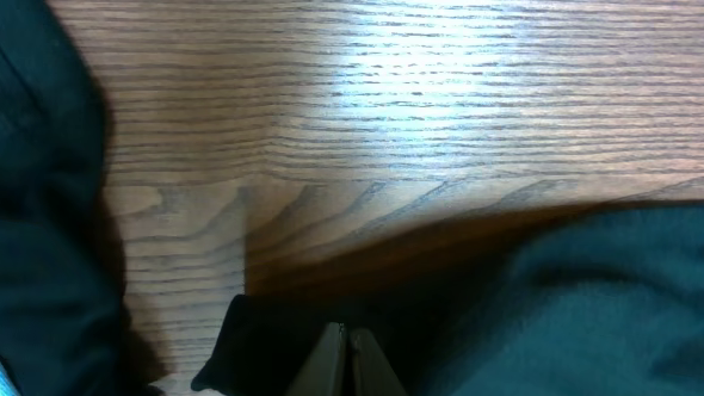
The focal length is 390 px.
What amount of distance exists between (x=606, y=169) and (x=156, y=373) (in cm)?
25.3

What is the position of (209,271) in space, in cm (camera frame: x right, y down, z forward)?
(-7.0, 3.6, 18.9)

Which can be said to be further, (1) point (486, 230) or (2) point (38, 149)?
(1) point (486, 230)

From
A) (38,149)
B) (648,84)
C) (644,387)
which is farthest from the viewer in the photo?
(644,387)

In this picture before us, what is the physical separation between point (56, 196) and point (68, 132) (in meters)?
0.026

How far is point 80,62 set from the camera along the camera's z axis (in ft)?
0.512

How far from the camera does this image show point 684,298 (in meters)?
0.203

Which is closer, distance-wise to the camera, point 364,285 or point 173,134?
point 173,134

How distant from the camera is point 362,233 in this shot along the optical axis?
0.619 ft

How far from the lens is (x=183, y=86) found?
0.164 m

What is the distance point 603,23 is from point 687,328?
17.0 cm

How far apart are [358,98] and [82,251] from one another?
0.130 m

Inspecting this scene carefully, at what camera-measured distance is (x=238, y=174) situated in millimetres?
176

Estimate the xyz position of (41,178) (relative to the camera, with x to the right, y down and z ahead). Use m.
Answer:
(-0.120, -0.008, 0.147)

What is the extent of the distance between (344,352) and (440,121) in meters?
0.124

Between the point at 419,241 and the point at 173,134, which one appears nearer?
the point at 173,134

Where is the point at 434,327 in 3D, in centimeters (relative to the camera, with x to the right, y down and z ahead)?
(4.2, 6.6, 19.7)

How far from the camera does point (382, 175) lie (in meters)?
0.181

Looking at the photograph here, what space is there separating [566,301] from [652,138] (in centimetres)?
8.8

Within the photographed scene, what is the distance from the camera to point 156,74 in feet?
0.532

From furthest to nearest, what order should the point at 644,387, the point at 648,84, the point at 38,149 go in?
the point at 644,387
the point at 648,84
the point at 38,149

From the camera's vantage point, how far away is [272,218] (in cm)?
18.3

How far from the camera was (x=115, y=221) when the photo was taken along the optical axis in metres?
0.178
